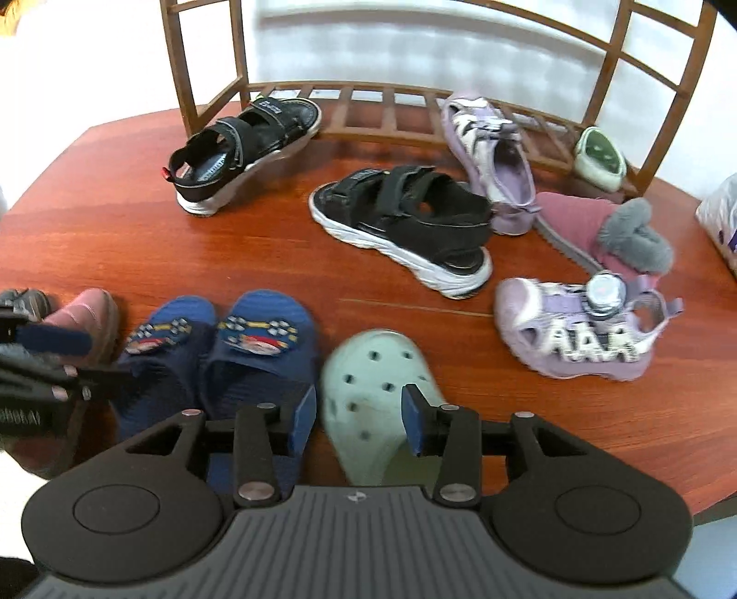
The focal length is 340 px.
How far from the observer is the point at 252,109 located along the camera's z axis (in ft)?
1.095

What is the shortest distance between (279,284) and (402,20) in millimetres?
509

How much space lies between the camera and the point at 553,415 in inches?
9.79

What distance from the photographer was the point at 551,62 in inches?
17.23

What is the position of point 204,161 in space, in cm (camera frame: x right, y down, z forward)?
(-18.4, -17.5, 35.1)

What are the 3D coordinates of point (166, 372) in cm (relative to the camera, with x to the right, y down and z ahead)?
(-13.0, 4.3, 20.4)

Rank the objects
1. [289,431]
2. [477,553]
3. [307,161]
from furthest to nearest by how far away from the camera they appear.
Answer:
[307,161] > [289,431] > [477,553]

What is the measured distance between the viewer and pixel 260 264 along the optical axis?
32.7cm

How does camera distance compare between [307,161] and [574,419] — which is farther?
[307,161]

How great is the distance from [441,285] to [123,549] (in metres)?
0.298

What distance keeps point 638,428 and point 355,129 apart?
0.467 metres

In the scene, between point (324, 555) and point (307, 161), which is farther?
point (307, 161)

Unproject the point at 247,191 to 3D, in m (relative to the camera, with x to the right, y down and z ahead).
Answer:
(-0.139, -0.146, 0.395)

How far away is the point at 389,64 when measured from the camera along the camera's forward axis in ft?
1.666

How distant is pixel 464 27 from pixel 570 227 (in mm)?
409

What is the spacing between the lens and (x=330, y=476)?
0.221 m

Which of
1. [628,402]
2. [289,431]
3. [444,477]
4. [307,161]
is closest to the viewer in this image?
[444,477]

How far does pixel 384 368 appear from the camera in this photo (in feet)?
0.731

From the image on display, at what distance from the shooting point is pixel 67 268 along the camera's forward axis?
0.318 metres

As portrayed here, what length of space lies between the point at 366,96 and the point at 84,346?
605 millimetres

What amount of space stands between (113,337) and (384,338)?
0.805ft

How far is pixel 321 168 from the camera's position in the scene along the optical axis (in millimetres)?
425
